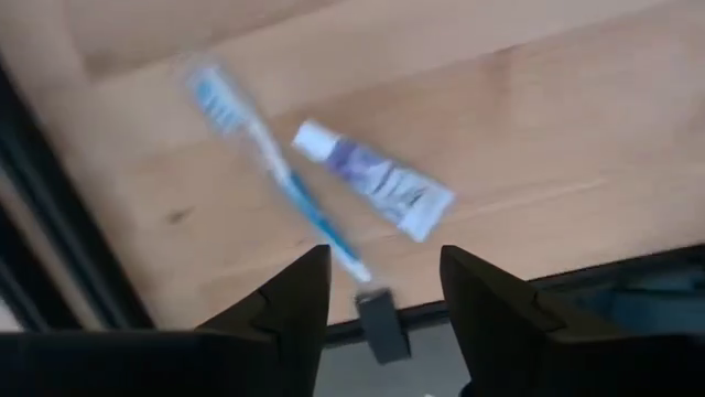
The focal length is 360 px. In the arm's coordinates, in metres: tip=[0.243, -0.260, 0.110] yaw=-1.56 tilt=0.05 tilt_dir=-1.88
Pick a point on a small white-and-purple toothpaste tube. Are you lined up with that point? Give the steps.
Small white-and-purple toothpaste tube: at (375, 181)
Spot straight below the gripper: (363, 165)
Error right in the picture ≈ 0.007 m
Error up in the picture ≈ -0.010 m
Picture right, in the arm's axes = (cos(yaw), sin(yaw)) = (cos(-1.56), sin(-1.56)) = (0.011, -1.000)
Picture up, in the arm's axes = (-sin(yaw), cos(yaw)) = (1.000, 0.011)
Move = error right × picture right + error up × picture up = 0.007 × (0.011, -1.000) + (-0.010) × (1.000, 0.011) = (-0.010, -0.007) m
Goal = tip + move = (0.243, -0.260) + (-0.010, -0.007) = (0.233, -0.267) m
Distance to move = √((-0.010)² + (-0.007)²) = 0.012 m
Lined up (within 0.02 m)? 0.012 < 0.02, so yes
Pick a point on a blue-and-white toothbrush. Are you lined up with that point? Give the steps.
Blue-and-white toothbrush: at (275, 165)
Spot straight below the gripper: (363, 165)
Error right in the picture ≈ -0.055 m
Error up in the picture ≈ -0.002 m
Picture right, in the arm's axes = (cos(yaw), sin(yaw)) = (cos(-1.56), sin(-1.56)) = (0.011, -1.000)
Picture up, in the arm's axes = (-sin(yaw), cos(yaw)) = (1.000, 0.011)
Move = error right × picture right + error up × picture up = -0.055 × (0.011, -1.000) + (-0.002) × (1.000, 0.011) = (-0.003, 0.055) m
Goal = tip + move = (0.243, -0.260) + (-0.003, 0.055) = (0.240, -0.205) m
Distance to move = √((-0.003)² + 0.055²) = 0.055 m
Lined up (within 0.02 m)? 0.055 ≥ 0.02, so no
